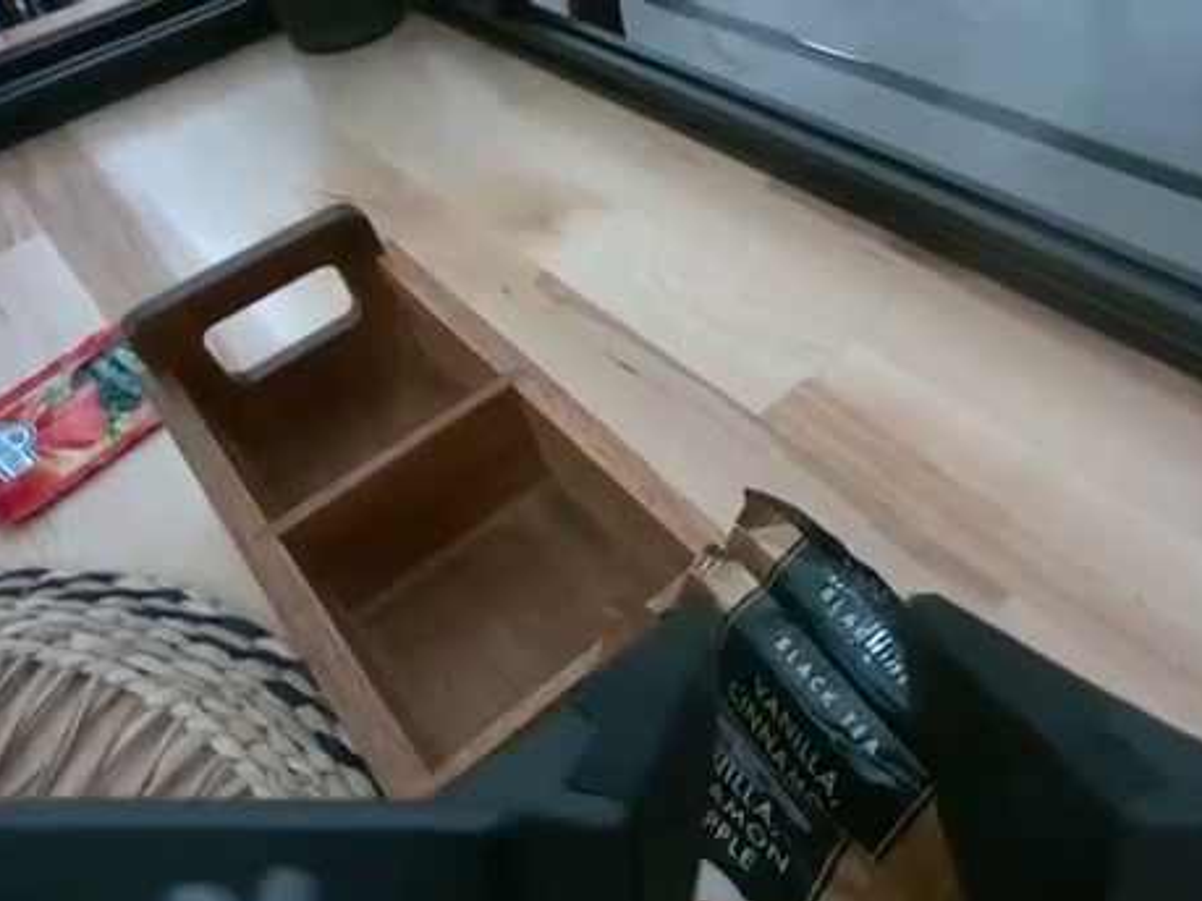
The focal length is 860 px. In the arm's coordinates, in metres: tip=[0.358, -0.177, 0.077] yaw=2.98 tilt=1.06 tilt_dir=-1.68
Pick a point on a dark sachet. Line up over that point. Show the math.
Dark sachet: pixel (792, 695)
Where the gripper would land: (816, 690)
Gap right in the picture: about -0.003 m
Gap up in the picture: about 0.000 m
Picture right, in the arm's axes = (cos(yaw), sin(yaw)) = (cos(2.98), sin(2.98)) = (-0.987, 0.161)
Picture up, in the arm's axes = (-sin(yaw), cos(yaw)) = (-0.161, -0.987)
Move = gap right * picture right + gap up * picture up = -0.003 * (-0.987, 0.161) + 0.000 * (-0.161, -0.987) = (0.003, 0.000) m
New position = tip + move = (0.358, -0.177) + (0.003, 0.000) = (0.361, -0.177) m
Length of the move = sqrt(0.003^2 + 0.000^2) = 0.003 m
Lined up before the move (within 0.02 m)? 0.003 < 0.02, so yes
